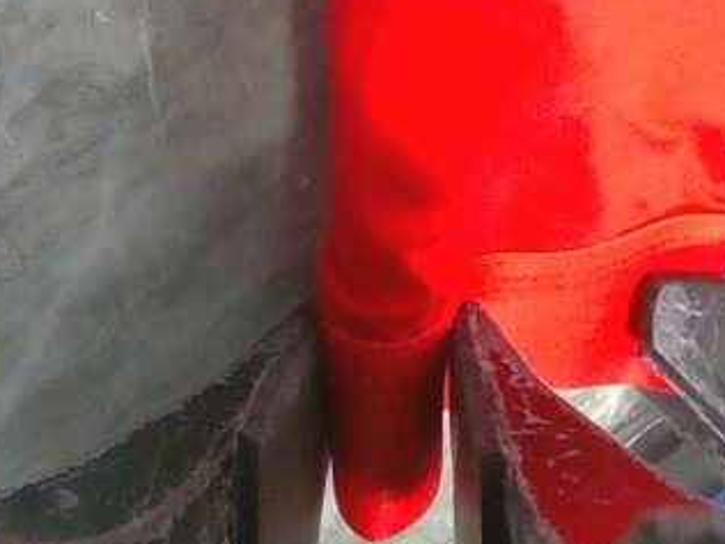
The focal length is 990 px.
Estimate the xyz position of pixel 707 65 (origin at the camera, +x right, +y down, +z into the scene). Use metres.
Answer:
(0.053, -0.032, 0.148)

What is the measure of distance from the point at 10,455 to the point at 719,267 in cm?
11.9

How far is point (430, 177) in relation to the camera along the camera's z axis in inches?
4.93

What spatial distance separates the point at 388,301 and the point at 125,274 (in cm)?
3.4

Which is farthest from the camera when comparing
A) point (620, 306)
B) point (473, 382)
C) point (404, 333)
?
point (620, 306)

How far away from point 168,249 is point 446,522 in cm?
10.5

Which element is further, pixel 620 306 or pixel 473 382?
pixel 620 306

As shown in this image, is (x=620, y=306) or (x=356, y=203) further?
(x=620, y=306)

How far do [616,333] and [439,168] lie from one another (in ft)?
0.205

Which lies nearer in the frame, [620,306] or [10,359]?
[10,359]

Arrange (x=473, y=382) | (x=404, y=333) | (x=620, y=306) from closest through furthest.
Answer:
(x=473, y=382), (x=404, y=333), (x=620, y=306)

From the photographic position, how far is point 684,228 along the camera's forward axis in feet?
0.542

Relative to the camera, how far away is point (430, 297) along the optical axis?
0.132 meters

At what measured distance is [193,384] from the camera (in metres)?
0.146

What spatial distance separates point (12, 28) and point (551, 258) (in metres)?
0.086

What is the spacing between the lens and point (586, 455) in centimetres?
8.7

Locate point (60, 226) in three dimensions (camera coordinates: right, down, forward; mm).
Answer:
(-35, -6, 119)

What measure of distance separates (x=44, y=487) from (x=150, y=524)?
18 millimetres

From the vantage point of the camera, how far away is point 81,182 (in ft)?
0.386

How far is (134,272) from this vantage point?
0.423 ft

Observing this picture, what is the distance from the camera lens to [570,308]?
162 mm

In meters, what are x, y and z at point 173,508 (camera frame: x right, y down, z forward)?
(-0.013, 0.017, 0.072)

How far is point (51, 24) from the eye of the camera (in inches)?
4.14
